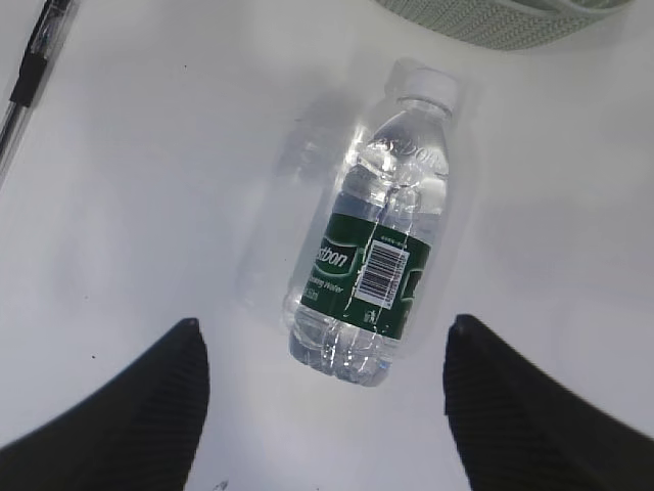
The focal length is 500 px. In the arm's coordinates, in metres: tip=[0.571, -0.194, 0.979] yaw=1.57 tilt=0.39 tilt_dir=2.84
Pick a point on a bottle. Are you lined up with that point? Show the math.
Bottle: at (372, 266)
Spot straight below the gripper: (280, 249)
Error right in the picture: about 0.043 m
Error up in the picture: about -0.003 m
Picture right, in the arm's axes = (cos(yaw), sin(yaw)) = (cos(1.57), sin(1.57)) = (0.001, 1.000)
Picture up, in the arm's axes = (-sin(yaw), cos(yaw)) = (-1.000, 0.001)
Move = error right * picture right + error up * picture up = 0.043 * (0.001, 1.000) + (-0.003) * (-1.000, 0.001) = (0.003, 0.043) m
New position = tip + move = (0.571, -0.194) + (0.003, 0.043) = (0.574, -0.151) m
Distance to move = sqrt(0.003^2 + 0.043^2) = 0.043 m
Lined up (within 0.02 m)? 0.043 >= 0.02, so no
